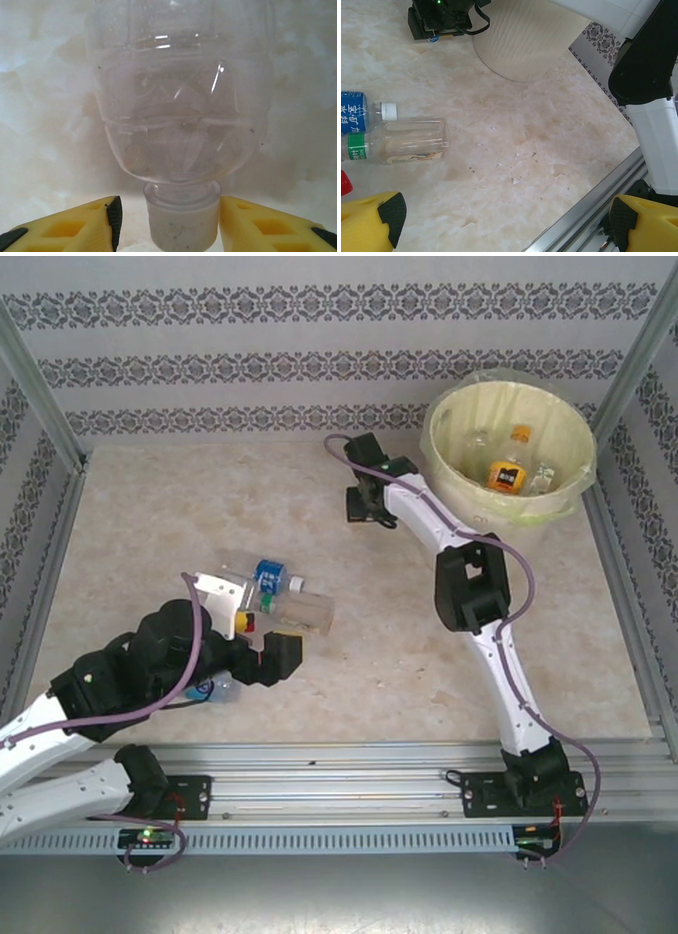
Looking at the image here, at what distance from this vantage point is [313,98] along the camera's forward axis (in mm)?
109

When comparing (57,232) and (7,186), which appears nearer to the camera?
(57,232)

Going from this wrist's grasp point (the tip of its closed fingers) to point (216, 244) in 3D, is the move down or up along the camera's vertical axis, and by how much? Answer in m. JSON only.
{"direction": "down", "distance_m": 0.027}

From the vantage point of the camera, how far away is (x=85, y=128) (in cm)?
11.1

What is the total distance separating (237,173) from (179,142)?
0.037 meters

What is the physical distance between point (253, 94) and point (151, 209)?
7.7cm

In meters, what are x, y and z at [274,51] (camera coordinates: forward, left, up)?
(0.109, -0.057, 0.041)

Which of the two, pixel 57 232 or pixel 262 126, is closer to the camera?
pixel 57 232

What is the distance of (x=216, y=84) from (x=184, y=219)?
0.223ft

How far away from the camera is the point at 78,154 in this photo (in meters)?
0.111

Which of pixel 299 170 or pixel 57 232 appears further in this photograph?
pixel 299 170

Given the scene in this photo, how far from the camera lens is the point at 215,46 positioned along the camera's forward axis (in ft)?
0.360

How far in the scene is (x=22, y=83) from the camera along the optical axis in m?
0.112

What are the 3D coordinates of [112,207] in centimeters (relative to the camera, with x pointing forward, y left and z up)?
(8.2, 2.2, -3.1)

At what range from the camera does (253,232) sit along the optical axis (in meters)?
0.061

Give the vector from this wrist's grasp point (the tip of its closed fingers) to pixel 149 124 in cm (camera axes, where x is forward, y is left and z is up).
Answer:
(1.1, 1.0, 3.7)

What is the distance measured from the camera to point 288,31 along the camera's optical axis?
0.358ft

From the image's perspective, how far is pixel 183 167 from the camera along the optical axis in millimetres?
89

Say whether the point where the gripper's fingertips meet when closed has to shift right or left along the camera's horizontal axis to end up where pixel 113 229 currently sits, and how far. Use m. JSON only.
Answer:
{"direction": "left", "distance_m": 0.023}

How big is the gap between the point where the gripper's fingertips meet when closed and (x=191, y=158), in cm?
2.4

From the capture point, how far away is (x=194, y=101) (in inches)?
4.22

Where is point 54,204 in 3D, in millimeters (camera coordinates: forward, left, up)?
(111, 61, -41)

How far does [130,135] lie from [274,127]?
0.249 ft
